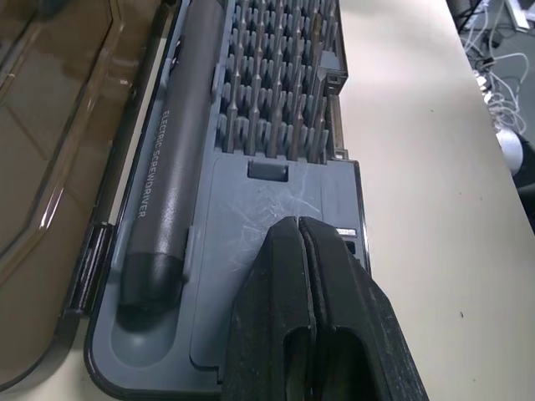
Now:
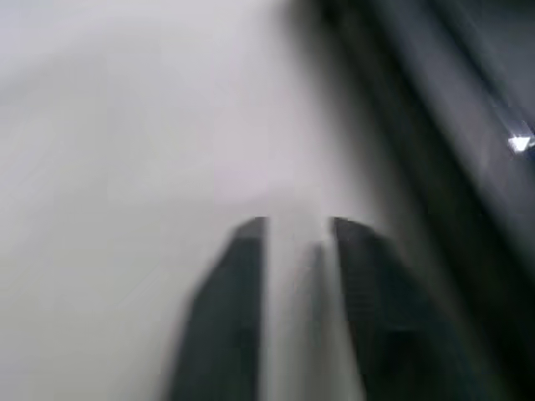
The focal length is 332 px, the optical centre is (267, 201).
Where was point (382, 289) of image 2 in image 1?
on the gripper
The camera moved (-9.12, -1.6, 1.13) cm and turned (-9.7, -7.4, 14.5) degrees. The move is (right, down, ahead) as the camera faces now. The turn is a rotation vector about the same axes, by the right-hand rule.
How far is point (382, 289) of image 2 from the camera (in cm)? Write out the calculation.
Match in image 1: it moves with the camera, so can't triangulate
Estimated depth ~ 6.4 cm
